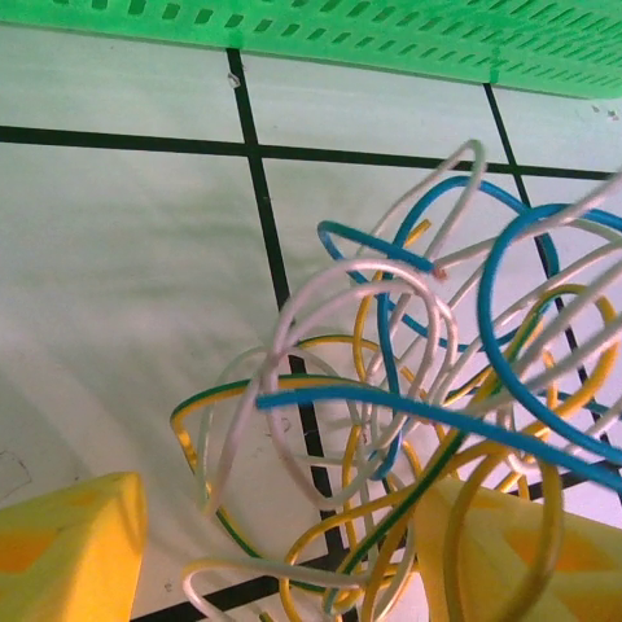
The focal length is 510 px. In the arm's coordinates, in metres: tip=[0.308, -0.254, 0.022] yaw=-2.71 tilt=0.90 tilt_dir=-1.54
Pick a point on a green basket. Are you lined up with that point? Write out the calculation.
Green basket: at (586, 48)
Where the gripper would land if lowered vertically: (247, 499)
Gap right in the picture ≈ 0.093 m
Gap up in the picture ≈ 0.128 m
Picture right, in the arm's axes = (cos(yaw), sin(yaw)) = (cos(-2.71), sin(-2.71)) = (-0.908, -0.418)
Picture up, in the arm's axes = (-sin(yaw), cos(yaw)) = (0.418, -0.908)
Move = gap right × picture right + gap up × picture up = 0.093 × (-0.908, -0.418) + 0.128 × (0.418, -0.908) = (-0.031, -0.155) m
New position = tip + move = (0.308, -0.254) + (-0.031, -0.155) = (0.277, -0.409) m
Distance to move = √((-0.031)² + (-0.155)²) = 0.158 m
Lined up (within 0.02 m)? 0.158 ≥ 0.02, so no
